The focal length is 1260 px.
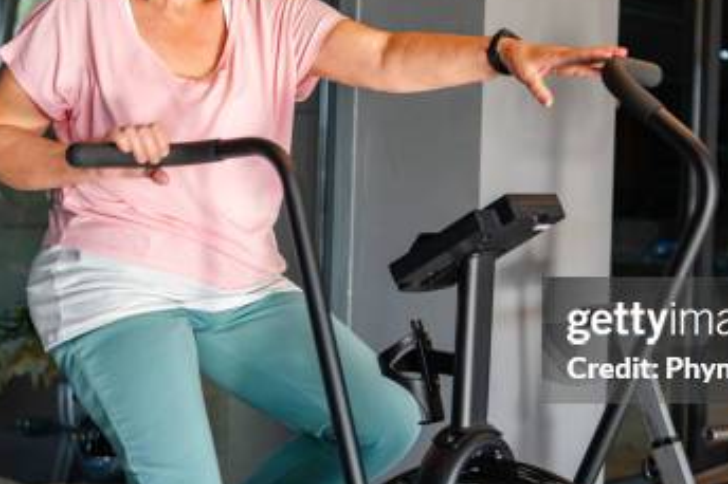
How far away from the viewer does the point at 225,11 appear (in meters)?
1.88

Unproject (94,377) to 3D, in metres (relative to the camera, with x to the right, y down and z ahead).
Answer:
(-0.36, 0.18, 1.69)

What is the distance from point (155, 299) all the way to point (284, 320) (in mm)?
194

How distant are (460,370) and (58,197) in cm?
66

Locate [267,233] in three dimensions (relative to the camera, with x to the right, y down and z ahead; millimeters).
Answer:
(-145, -13, 1909)

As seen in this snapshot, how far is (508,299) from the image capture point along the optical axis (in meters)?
3.00

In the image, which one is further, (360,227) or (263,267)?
(360,227)

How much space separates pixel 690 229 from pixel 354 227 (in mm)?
1608

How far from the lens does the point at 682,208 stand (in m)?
4.62

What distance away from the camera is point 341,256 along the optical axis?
3.05 metres

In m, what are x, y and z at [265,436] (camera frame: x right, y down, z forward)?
(-0.23, 0.46, 3.02)

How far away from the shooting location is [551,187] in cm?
308

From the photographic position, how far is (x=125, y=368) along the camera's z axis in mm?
1670

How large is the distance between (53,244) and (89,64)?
26 cm

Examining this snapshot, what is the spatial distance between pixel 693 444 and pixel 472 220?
3394 millimetres

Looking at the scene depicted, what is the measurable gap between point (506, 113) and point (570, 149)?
0.30 metres

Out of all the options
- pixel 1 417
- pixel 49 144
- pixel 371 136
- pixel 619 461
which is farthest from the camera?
pixel 619 461

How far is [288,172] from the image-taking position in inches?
59.5

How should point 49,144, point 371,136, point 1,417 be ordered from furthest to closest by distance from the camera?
point 371,136
point 1,417
point 49,144

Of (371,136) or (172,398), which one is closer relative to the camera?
(172,398)

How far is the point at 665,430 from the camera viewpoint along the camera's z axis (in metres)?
2.51

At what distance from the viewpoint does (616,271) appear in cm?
431

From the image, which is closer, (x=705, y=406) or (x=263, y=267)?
(x=263, y=267)
